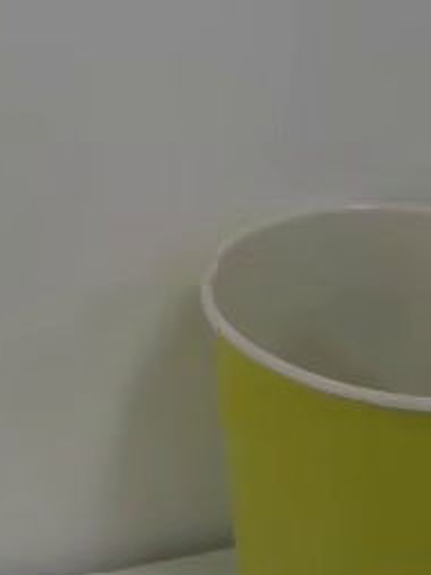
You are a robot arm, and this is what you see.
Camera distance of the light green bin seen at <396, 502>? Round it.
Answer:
40 centimeters.
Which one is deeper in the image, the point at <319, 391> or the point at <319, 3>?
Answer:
The point at <319, 3>.
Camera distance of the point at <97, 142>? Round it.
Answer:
47 centimeters.
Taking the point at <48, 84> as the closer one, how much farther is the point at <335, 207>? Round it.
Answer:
8 centimeters.
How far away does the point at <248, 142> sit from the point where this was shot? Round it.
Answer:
50 centimeters.
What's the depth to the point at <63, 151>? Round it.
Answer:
47 centimeters.
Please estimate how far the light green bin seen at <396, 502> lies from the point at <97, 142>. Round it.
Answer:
23 centimeters.
